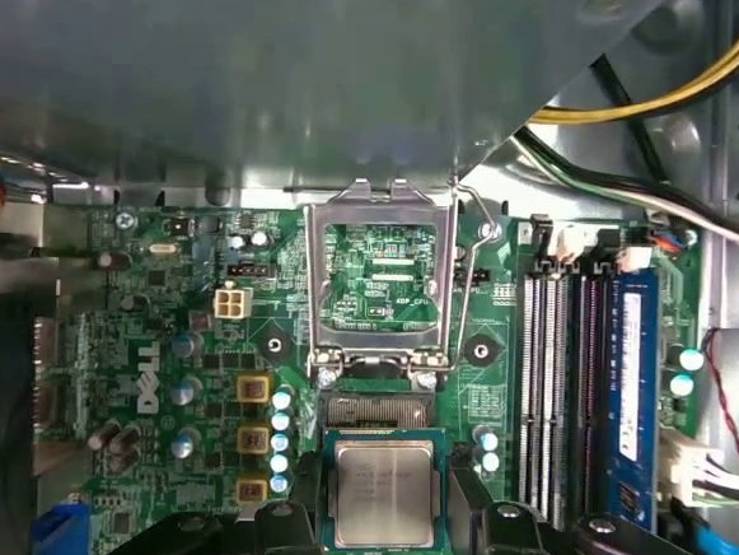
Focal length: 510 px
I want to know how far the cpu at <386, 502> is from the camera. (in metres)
Close to 0.15 m.

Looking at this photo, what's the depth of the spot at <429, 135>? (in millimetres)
Roughly 112 mm.

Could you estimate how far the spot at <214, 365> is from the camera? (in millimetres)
Approximately 182 mm.

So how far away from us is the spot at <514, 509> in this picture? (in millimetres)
It's roughly 113 mm from the lens.

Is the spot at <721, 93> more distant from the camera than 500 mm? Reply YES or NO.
NO

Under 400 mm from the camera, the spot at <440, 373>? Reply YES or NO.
YES

